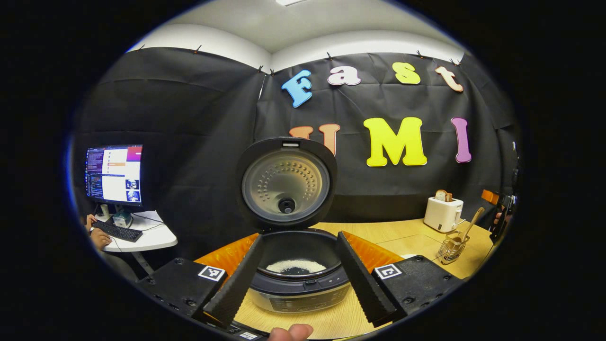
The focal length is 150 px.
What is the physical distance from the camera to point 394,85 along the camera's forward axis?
601mm

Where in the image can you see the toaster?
[442,213]

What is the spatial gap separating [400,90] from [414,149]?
0.39m

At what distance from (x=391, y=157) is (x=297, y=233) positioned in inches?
24.11

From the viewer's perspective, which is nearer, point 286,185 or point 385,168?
point 286,185

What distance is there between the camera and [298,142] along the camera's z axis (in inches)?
10.57

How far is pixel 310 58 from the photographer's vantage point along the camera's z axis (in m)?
0.88

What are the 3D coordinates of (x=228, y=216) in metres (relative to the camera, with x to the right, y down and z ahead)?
(-0.477, 0.329, 0.856)

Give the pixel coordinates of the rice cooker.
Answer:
(298, 270)

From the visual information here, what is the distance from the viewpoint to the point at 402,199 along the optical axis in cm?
63.4

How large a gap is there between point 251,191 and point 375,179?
0.62m

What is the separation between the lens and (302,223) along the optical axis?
0.35 m

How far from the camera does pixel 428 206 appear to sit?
52.9 centimetres

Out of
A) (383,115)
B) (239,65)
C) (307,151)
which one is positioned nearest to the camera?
(307,151)

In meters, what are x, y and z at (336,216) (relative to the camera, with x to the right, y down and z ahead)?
(0.194, 0.280, 0.782)

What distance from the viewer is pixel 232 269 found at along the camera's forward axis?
0.07m

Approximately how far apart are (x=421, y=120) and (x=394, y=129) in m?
0.18

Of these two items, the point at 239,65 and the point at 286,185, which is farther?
the point at 239,65

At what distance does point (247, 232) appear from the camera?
0.95 metres
